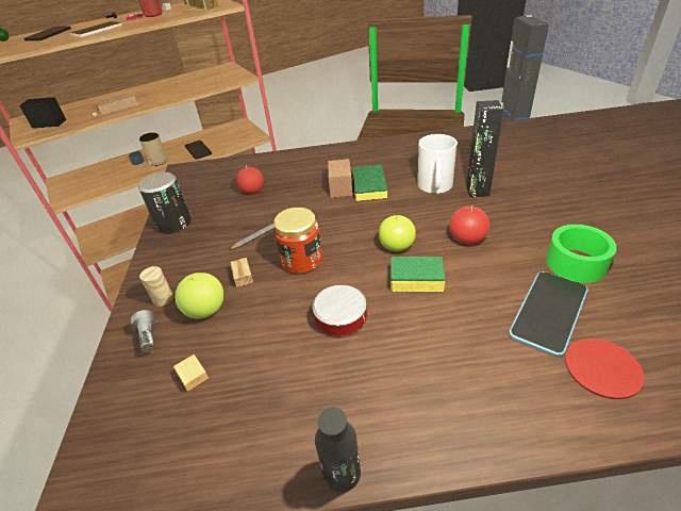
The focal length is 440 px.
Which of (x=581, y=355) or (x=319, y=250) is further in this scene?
(x=319, y=250)

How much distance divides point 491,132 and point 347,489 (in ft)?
2.182

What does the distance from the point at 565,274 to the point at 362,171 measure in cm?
48.0

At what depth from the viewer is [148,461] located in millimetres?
555

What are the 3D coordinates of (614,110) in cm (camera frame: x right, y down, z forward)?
(74.2, -39.4, 119.2)

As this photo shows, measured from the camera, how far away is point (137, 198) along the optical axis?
100.21 inches

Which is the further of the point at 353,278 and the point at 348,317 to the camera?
the point at 353,278

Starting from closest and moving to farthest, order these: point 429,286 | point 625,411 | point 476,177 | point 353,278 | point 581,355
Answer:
point 625,411 < point 581,355 < point 429,286 < point 353,278 < point 476,177

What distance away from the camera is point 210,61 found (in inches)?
89.86

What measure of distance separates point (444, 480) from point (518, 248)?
449 mm

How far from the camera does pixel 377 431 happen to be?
1.837ft

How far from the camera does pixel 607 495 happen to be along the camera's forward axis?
1175mm

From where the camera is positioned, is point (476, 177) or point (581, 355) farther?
point (476, 177)

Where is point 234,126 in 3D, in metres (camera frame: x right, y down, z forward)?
(-0.474, -0.578, 1.968)

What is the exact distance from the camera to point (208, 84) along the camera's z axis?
5.502 feet

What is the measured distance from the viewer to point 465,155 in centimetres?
107.1

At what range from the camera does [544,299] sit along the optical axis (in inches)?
27.27

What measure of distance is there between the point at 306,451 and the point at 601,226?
0.674 meters

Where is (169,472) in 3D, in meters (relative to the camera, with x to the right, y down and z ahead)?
(-0.211, 0.267, 0.543)

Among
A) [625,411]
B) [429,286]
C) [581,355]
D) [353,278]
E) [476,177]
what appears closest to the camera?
[625,411]

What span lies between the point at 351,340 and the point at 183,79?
150.3cm

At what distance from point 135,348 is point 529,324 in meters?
0.610

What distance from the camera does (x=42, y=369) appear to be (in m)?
1.654
